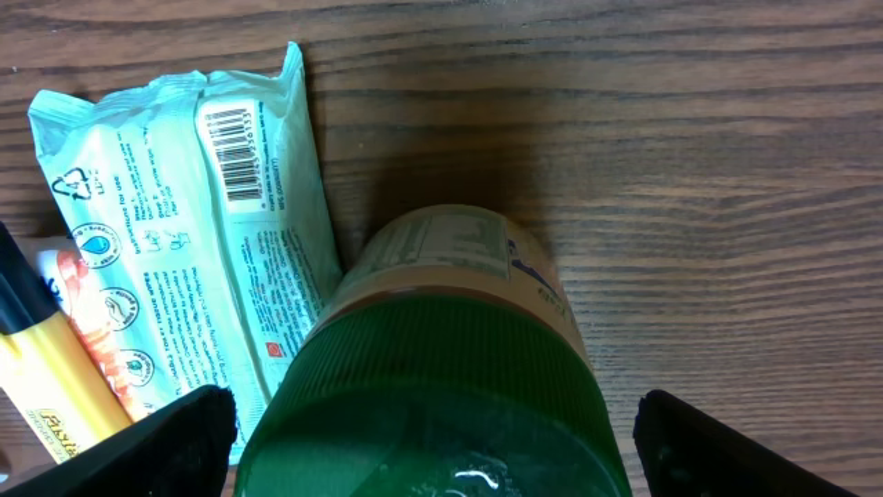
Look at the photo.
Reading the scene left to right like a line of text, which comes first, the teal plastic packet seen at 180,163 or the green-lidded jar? the teal plastic packet
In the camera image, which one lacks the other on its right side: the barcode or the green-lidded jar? the green-lidded jar
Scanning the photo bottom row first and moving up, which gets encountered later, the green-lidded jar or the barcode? the barcode
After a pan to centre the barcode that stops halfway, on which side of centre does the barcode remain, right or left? left
